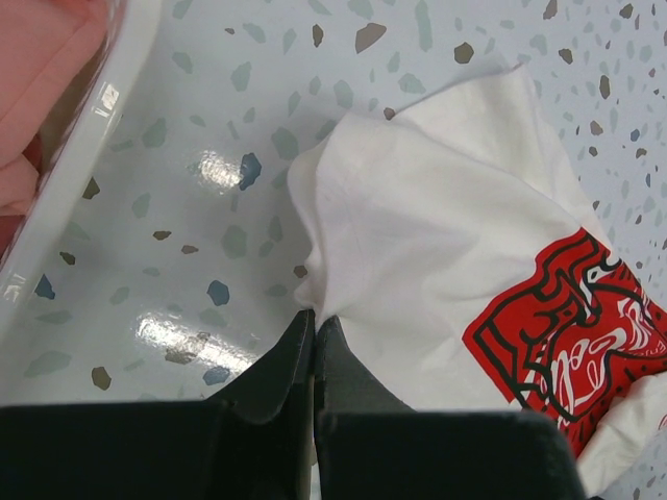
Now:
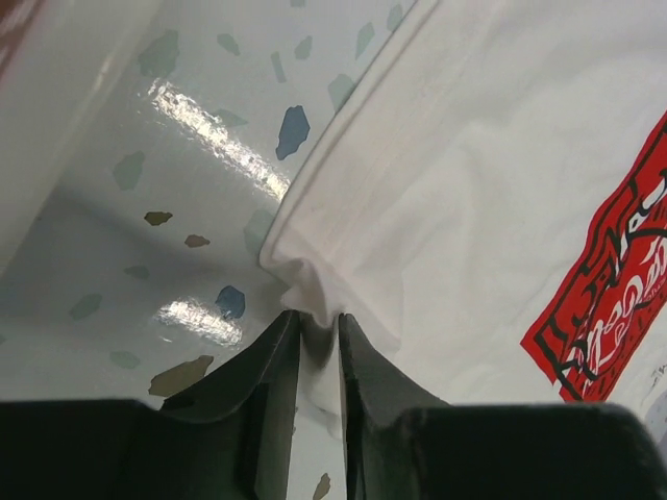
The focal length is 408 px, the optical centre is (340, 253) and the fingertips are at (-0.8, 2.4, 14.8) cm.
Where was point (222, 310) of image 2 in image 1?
[212, 298]
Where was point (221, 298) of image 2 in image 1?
[210, 289]
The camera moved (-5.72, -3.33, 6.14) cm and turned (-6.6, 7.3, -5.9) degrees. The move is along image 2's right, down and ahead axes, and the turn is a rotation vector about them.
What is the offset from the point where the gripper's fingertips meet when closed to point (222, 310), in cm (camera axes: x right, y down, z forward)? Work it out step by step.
Match in image 1: (212, 298)
Lens distortion: small
With the camera's turn undone = (212, 298) rotated by (6.6, -7.3, 5.9) degrees = (151, 235)
Parallax in y = 235 - 310 = -75 px
Pixels from centre = 235 - 253 = -18 px
Depth = (focal length * move down - pixels from centre * move ahead) / parallax = (408 * (-3.33) - (-18) * 6.14) / (-75) = (-1358.64 - (-110.52)) / (-75) = -1248.12 / (-75) = 16.6 cm
Right of the camera = (x - centre x) * depth / focal length = (222 - 340) * 16.6 / 408 = -4.8 cm
Down from the camera = (y - centre y) * depth / focal length = (310 - 253) * 16.6 / 408 = 2.3 cm
From the fingertips = (right, down, depth) - fingertips = (-4.8, 2.3, 16.6) - (-0.8, 2.4, 14.8) = (-4.0, -0.1, 1.8) cm
Between the fingers? maybe
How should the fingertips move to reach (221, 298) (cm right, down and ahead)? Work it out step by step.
Match in image 1: (210, 289)
Lens distortion: small
With the camera's turn undone = (210, 289) rotated by (6.6, -7.3, 5.9) degrees = (150, 226)
Parallax in y = 226 - 298 = -72 px
Pixels from centre = 226 - 253 = -27 px
Depth = (focal length * move down - pixels from centre * move ahead) / parallax = (408 * (-3.33) - (-27) * 6.14) / (-72) = (-1358.64 - (-165.78)) / (-72) = -1192.86 / (-72) = 16.6 cm
Right of the camera = (x - centre x) * depth / focal length = (221 - 340) * 16.6 / 408 = -4.8 cm
Down from the camera = (y - centre y) * depth / focal length = (298 - 253) * 16.6 / 408 = 1.8 cm
From the fingertips = (right, down, depth) - fingertips = (-4.8, 1.8, 16.6) - (-0.8, 2.4, 14.8) = (-4.0, -0.6, 1.8) cm
Between the fingers? no
